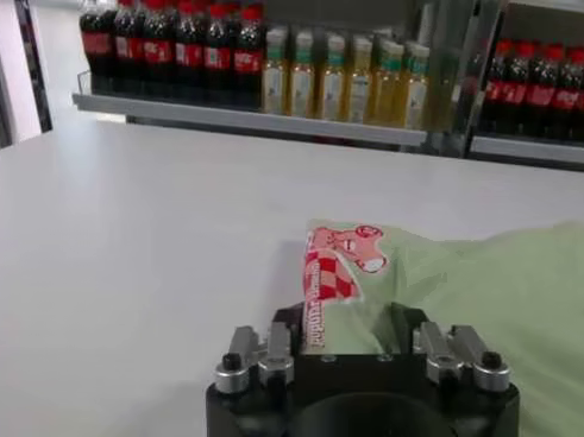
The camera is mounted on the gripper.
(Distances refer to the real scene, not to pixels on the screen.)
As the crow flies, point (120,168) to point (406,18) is 1.107 metres.
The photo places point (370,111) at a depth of 1.020 metres.
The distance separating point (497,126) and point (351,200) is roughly 0.822 metres.
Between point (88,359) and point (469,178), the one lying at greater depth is point (469,178).
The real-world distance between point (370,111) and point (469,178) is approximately 0.582 metres.
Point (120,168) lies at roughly 0.420 metres from the camera.
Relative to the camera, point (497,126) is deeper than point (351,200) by 0.612 metres.
